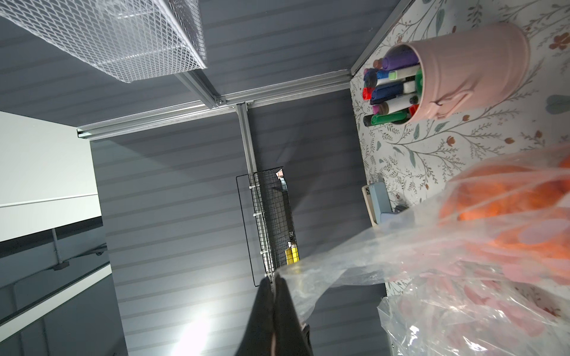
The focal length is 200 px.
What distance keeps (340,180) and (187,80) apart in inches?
21.32

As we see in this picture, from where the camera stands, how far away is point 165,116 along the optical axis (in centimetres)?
68.4

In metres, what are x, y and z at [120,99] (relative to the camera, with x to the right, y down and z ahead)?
(-0.437, -0.199, 0.561)

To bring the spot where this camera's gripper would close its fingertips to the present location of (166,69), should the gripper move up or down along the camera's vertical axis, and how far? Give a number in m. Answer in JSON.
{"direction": "up", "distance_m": 0.176}

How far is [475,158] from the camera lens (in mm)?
285

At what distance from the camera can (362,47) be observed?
1.815 feet

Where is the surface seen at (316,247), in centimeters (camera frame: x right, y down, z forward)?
(14.1, 23.9, 70.5)

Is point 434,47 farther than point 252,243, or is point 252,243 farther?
point 252,243

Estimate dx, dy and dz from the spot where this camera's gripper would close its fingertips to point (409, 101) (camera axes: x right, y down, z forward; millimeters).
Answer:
(156, -131, 139)

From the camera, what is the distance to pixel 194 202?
71.0 cm

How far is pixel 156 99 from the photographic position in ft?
1.99

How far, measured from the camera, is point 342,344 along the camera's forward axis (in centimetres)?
71.4

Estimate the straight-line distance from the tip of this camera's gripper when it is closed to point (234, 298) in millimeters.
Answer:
728

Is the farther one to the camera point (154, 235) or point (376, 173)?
point (154, 235)

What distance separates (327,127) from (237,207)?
1.346 feet

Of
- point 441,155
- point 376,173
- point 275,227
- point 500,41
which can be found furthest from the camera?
point 275,227

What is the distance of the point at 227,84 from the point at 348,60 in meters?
0.38

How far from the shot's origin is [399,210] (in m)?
0.49

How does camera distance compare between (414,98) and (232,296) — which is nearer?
(414,98)

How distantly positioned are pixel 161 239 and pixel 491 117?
2.858 ft

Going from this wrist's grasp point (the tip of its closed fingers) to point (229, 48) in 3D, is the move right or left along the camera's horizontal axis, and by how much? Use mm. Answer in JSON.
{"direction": "left", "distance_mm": 108}

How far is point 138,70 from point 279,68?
0.41 metres

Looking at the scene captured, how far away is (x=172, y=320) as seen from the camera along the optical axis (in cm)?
71.2

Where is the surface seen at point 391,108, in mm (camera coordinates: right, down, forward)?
(140, -75, 242)

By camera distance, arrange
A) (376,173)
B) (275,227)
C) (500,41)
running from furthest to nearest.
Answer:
(275,227) > (376,173) > (500,41)

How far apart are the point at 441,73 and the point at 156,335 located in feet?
3.30

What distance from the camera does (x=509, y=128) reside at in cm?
23.9
